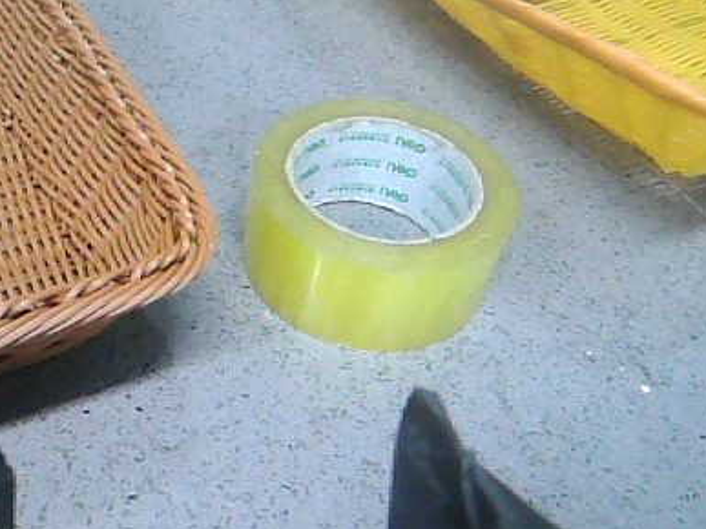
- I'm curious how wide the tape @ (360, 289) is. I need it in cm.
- 10.0 cm
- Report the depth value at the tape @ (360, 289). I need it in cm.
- 34.3 cm
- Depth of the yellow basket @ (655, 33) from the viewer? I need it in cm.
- 53.4 cm
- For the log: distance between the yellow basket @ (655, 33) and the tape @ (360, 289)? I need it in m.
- 0.319 m
